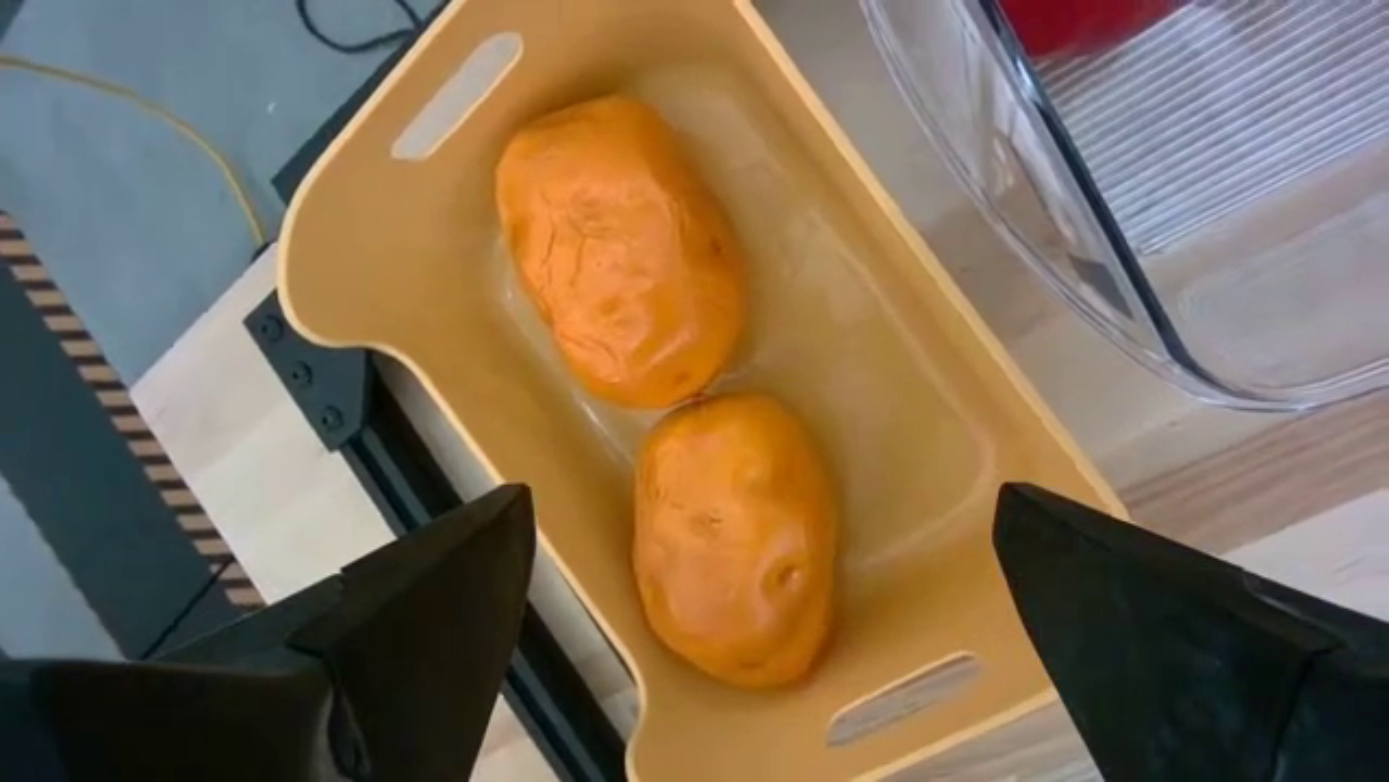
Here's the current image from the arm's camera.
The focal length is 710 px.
[request] Is the width of the orange-yellow round fruit at column 734, row 485 too great for fingers that open to 7.7 cm? Answer yes or no.
[reply] No.
[request] In this photo, which way must the orange-yellow round fruit at column 734, row 485 travel vertically to reach the orange-yellow bin at column 871, row 346: up or down?
[reply] Up.
